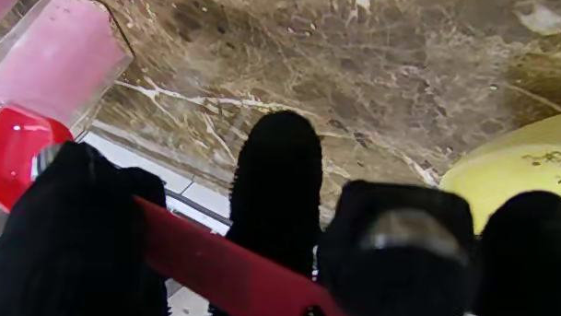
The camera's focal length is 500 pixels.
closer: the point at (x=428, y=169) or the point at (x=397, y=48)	the point at (x=397, y=48)
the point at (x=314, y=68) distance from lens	28cm
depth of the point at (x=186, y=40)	32cm
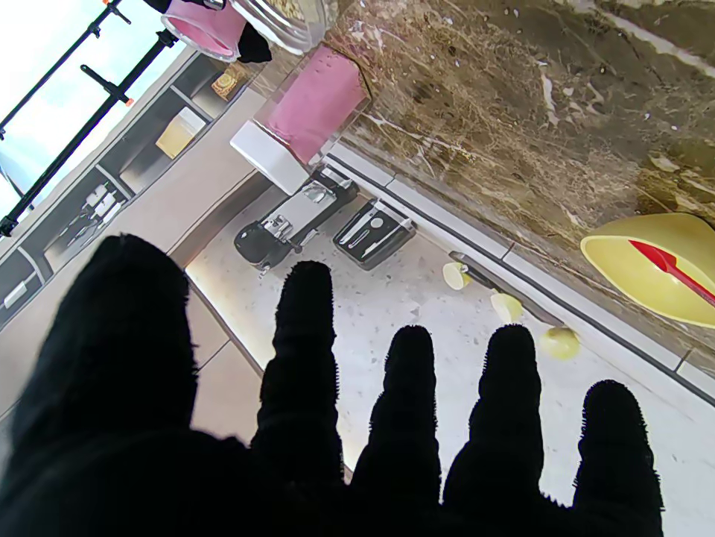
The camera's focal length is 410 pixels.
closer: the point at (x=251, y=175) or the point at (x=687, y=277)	the point at (x=687, y=277)
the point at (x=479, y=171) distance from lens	39cm
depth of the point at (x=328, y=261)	64cm
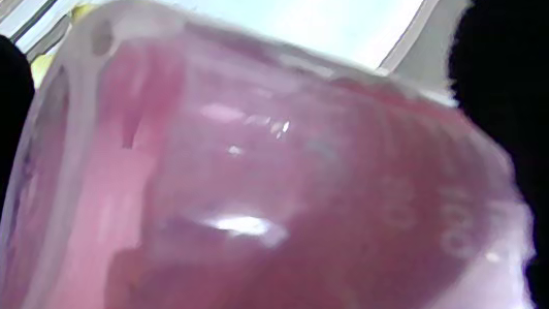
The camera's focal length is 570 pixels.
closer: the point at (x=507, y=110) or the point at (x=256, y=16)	the point at (x=507, y=110)
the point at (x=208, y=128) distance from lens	7cm
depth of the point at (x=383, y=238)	8cm
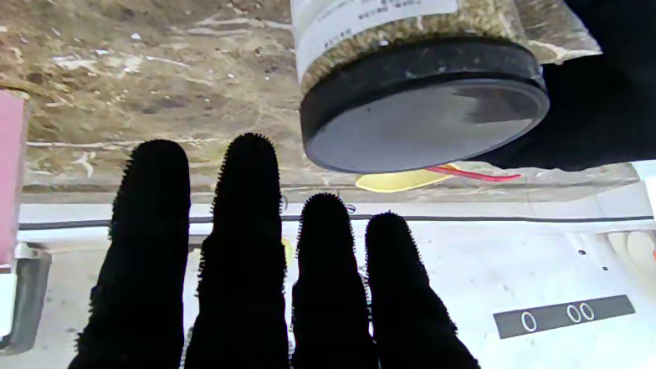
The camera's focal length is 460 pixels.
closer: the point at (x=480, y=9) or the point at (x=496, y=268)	the point at (x=480, y=9)
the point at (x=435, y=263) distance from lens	69cm
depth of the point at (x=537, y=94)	13cm
